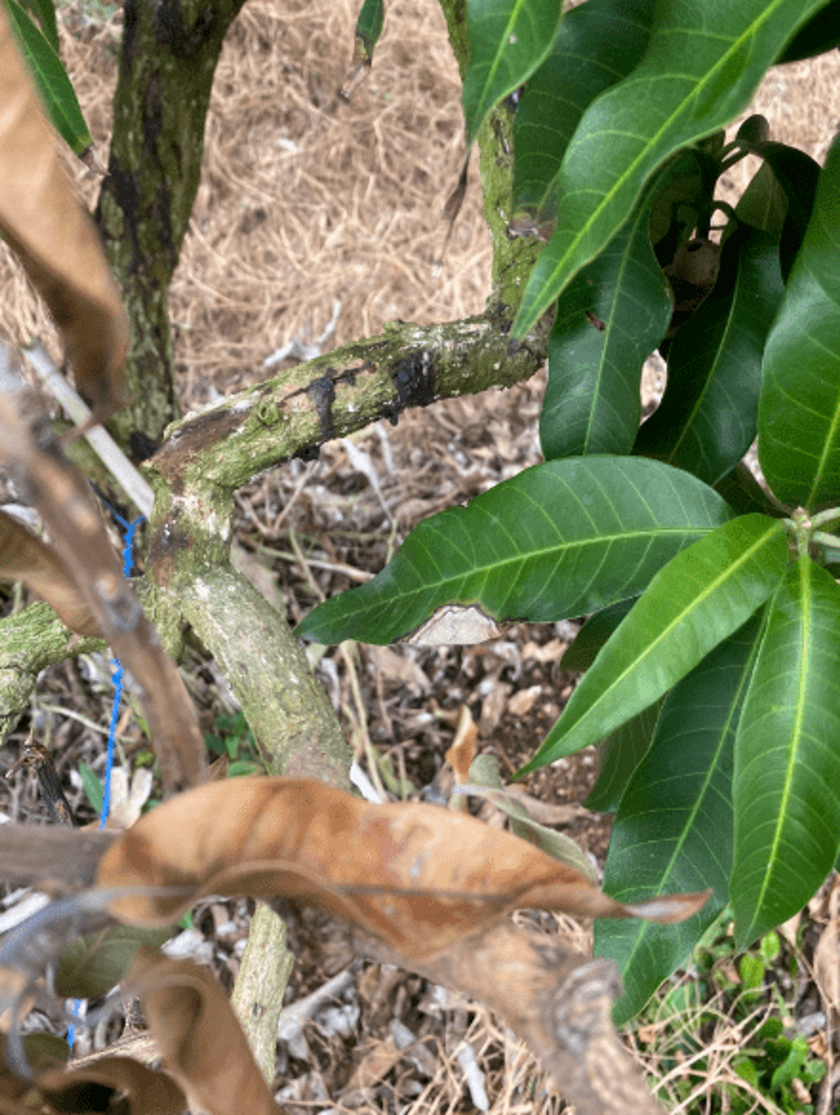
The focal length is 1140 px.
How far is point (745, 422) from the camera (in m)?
0.494
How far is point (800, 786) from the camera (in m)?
0.398
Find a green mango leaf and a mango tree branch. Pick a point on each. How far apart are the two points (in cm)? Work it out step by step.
Green mango leaf: at (530, 551), depth ~ 44.3 cm
Mango tree branch: at (343, 399), depth ~ 50.5 cm
Offset across the image ~ 10.2 cm
Depth offset = 50.5 - 44.3 = 6.2 cm
Straight-line distance = sqrt(offset across the image**2 + depth offset**2) = sqrt(10.2**2 + 6.2**2) = 11.9 cm
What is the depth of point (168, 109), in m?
0.755
